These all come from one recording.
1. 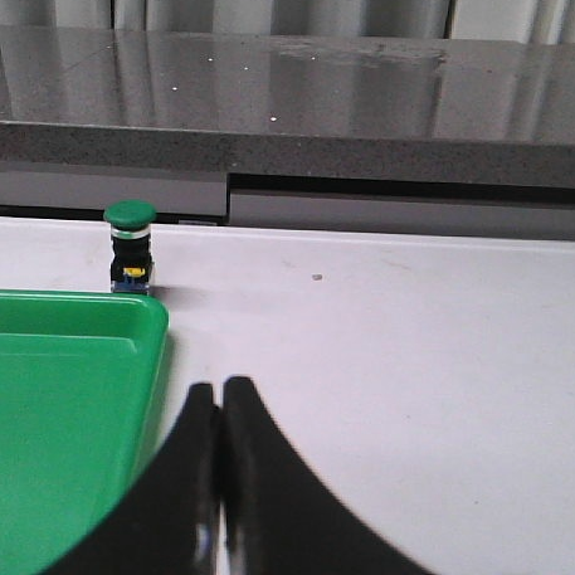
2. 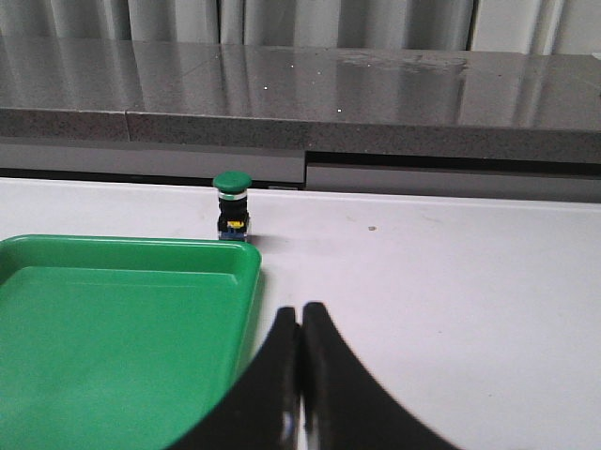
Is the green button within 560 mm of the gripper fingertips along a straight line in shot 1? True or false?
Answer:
true
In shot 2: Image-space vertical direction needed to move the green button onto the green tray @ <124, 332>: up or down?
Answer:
down
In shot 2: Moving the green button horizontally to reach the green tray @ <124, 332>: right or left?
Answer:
left
